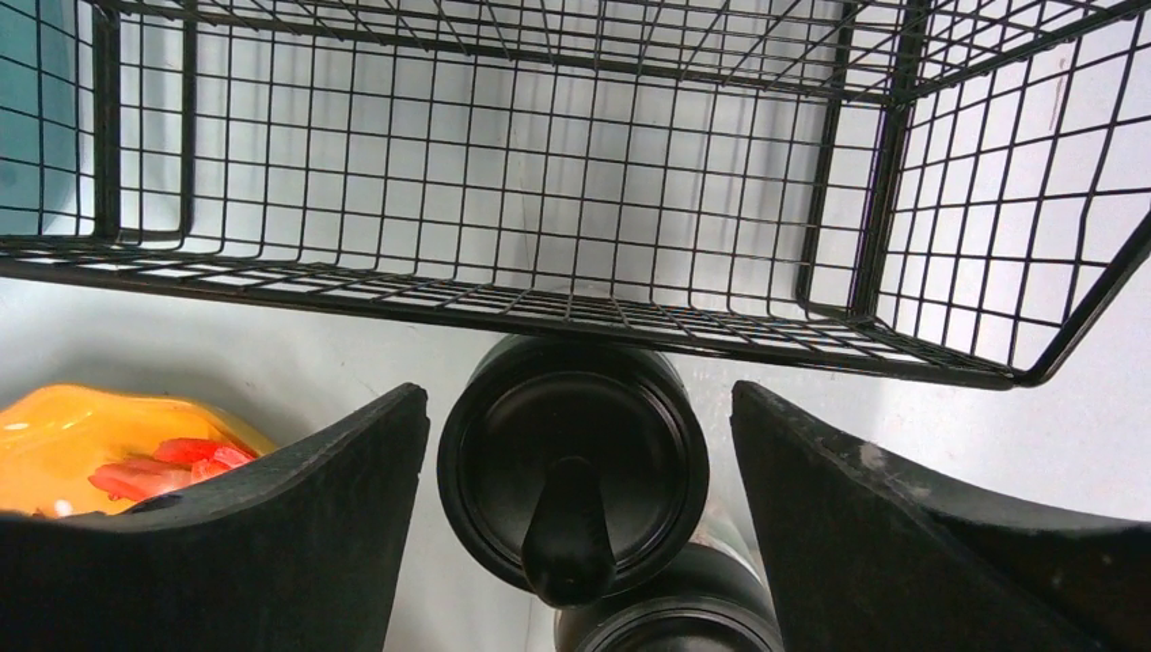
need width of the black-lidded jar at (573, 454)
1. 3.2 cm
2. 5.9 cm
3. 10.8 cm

2

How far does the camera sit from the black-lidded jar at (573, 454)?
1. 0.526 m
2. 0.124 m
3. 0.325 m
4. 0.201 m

2

